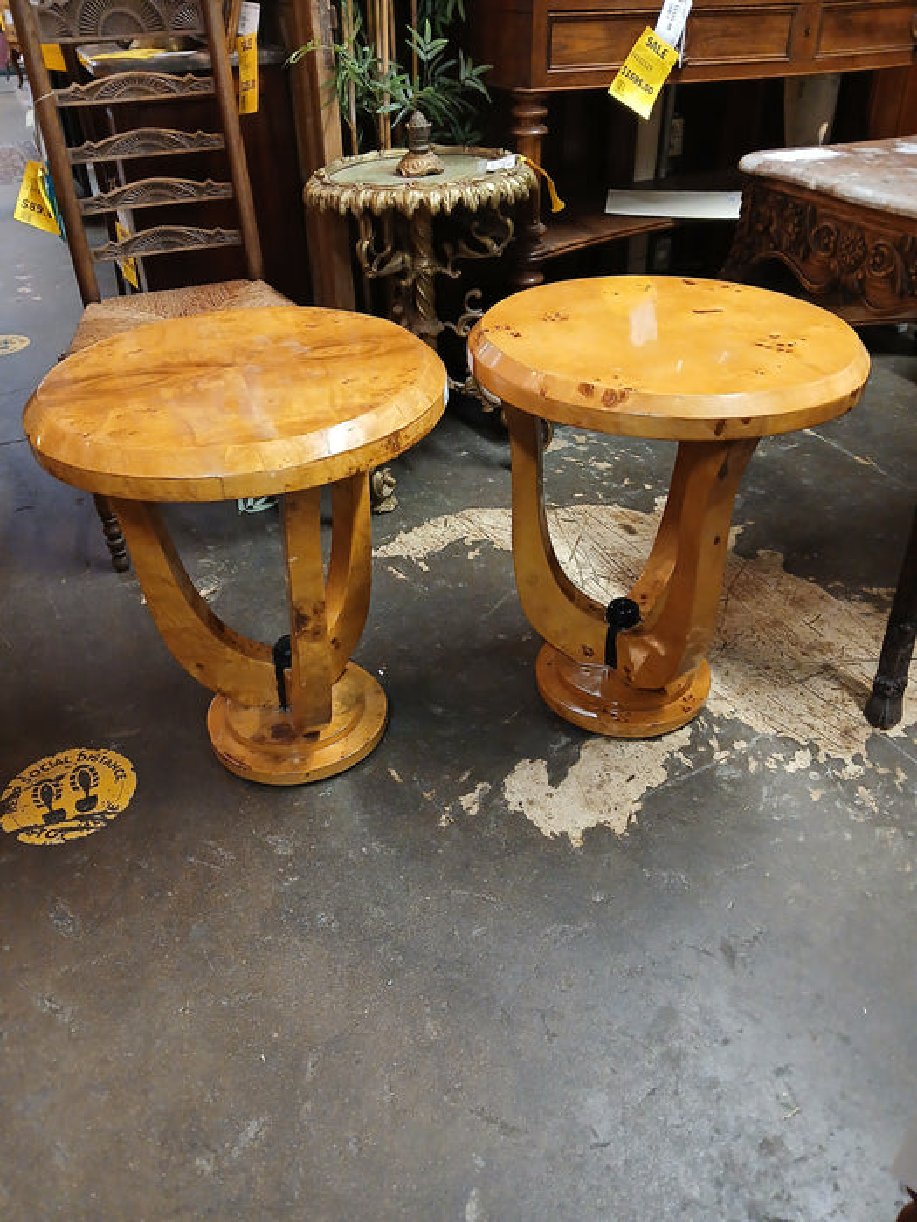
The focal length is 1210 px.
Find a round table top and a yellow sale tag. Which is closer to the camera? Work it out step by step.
Round table top: at (234, 404), depth: about 126.7 cm
Yellow sale tag: at (643, 72), depth: about 204.2 cm
Comparison: 126.7 < 204.2
Answer: round table top
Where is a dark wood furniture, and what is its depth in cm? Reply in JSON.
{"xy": [854, 283], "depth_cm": 171.2}
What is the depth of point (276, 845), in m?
1.48
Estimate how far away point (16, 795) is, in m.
1.56
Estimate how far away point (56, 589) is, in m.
1.96
